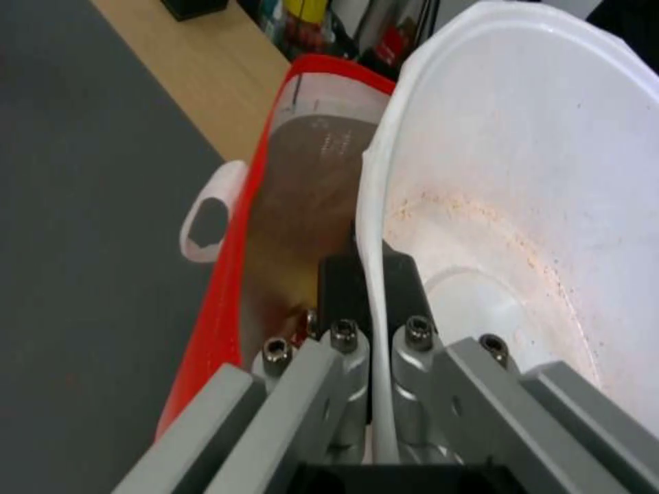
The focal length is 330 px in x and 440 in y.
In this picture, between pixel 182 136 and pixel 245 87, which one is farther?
pixel 245 87

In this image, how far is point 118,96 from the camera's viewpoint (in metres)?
0.45

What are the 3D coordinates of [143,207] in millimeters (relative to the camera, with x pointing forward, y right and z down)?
(403, -224, -36)

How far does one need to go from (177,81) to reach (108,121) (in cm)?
12.2

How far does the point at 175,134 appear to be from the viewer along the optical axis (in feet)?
1.54

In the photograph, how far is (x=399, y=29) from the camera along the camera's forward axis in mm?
2479

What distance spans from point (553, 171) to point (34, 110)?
51.9 cm

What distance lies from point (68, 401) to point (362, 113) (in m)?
0.32

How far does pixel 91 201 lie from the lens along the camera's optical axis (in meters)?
0.38

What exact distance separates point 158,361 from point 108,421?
5.7 centimetres

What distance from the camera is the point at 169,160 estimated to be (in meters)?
0.45

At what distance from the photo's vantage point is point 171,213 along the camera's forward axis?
41.8 centimetres

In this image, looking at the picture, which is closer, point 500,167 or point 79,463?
point 500,167

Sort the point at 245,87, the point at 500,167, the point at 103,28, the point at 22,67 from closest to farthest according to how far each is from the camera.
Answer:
1. the point at 500,167
2. the point at 22,67
3. the point at 103,28
4. the point at 245,87

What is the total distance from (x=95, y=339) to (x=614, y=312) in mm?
420

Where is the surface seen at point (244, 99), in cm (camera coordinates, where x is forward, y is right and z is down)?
(57.0, -14.6, -19.0)

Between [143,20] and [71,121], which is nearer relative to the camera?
[71,121]

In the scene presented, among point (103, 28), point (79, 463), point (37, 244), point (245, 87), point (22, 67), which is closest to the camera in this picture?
point (79, 463)

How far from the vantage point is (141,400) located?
32.5cm

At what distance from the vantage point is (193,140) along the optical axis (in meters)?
0.48

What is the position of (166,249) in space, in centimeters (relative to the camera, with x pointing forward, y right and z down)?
(39.7, -19.4, 0.2)

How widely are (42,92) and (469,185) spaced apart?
0.49 m

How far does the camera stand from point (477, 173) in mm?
199
